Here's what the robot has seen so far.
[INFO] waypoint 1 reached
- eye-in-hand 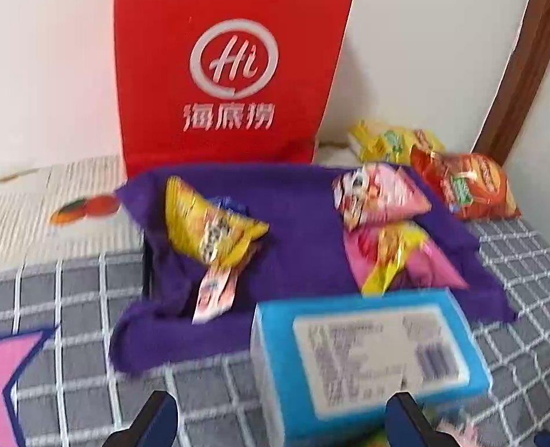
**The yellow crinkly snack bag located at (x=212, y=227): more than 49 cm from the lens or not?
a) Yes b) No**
b

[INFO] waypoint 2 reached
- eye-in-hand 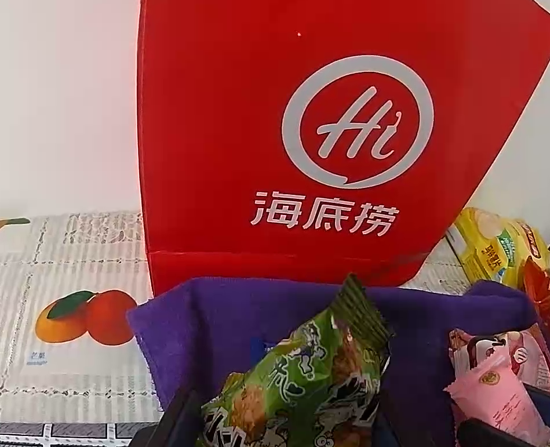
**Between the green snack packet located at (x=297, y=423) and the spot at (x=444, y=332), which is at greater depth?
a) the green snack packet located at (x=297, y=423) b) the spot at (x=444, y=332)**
b

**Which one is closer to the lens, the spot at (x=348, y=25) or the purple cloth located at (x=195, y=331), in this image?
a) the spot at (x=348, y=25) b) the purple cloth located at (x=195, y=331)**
a

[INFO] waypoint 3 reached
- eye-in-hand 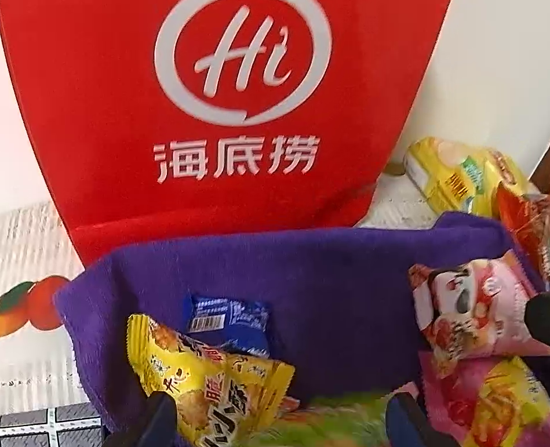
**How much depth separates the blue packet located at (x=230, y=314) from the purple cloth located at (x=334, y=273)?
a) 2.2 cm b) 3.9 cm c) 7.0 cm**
b

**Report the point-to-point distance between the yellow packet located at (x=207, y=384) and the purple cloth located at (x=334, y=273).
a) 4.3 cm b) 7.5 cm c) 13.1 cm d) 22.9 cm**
c

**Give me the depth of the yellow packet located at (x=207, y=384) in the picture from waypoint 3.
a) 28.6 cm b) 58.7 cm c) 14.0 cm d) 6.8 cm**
c

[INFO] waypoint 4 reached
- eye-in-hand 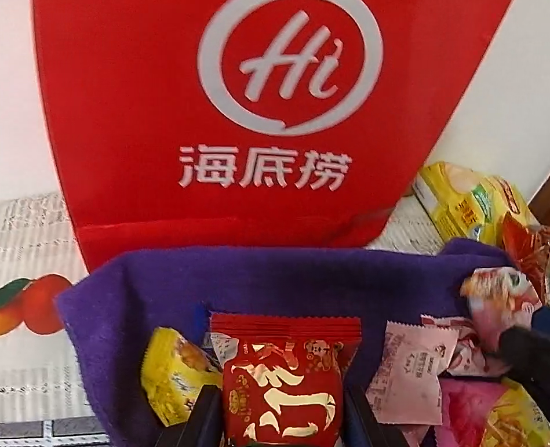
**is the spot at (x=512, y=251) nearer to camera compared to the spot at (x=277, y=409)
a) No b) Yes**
a

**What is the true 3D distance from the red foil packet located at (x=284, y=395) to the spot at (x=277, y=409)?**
0.5 cm

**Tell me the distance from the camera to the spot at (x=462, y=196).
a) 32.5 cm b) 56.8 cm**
a

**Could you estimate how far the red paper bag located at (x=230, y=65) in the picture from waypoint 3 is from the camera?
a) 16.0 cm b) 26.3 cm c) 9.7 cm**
a

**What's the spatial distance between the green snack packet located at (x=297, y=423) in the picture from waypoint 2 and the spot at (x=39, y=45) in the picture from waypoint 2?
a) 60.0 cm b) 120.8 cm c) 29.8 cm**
c

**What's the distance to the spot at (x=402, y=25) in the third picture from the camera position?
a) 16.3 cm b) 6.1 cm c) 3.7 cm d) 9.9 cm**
a

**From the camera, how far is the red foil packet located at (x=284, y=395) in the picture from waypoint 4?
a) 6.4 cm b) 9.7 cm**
b

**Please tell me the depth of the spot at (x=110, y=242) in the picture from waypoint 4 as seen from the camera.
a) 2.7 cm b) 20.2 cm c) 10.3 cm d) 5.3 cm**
b

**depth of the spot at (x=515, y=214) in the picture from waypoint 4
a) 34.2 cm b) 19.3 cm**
a

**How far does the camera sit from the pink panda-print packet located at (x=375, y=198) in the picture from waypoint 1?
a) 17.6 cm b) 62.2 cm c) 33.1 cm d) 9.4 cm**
c

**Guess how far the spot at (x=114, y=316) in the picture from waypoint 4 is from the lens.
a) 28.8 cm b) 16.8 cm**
b

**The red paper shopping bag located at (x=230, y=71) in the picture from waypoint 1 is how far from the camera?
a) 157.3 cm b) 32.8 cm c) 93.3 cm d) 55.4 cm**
b

